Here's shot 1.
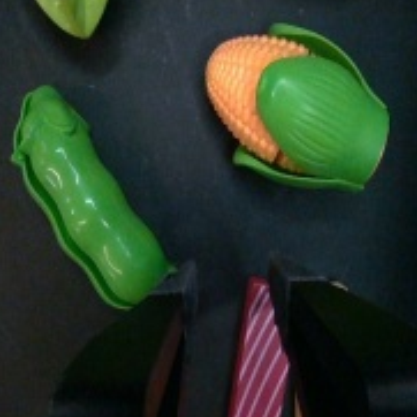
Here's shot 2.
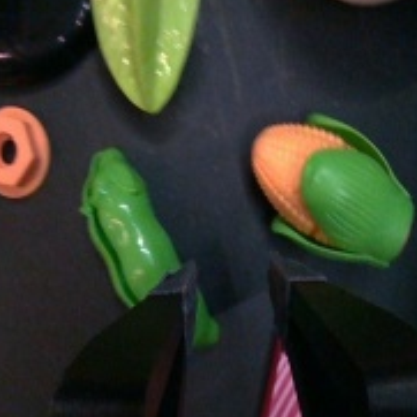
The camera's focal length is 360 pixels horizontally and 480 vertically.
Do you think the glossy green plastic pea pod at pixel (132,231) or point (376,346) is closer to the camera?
point (376,346)
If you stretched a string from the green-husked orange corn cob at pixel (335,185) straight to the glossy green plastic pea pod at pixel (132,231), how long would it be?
3.4 inches
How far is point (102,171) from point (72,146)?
1.0 inches
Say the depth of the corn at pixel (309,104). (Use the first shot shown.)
5.0 inches
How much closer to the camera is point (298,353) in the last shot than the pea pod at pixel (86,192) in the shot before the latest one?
0.9 inches
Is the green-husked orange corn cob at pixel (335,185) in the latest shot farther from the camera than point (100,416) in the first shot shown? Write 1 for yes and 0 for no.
1
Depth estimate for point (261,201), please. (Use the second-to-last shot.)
6.6 inches
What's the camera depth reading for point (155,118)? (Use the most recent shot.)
7.0 inches
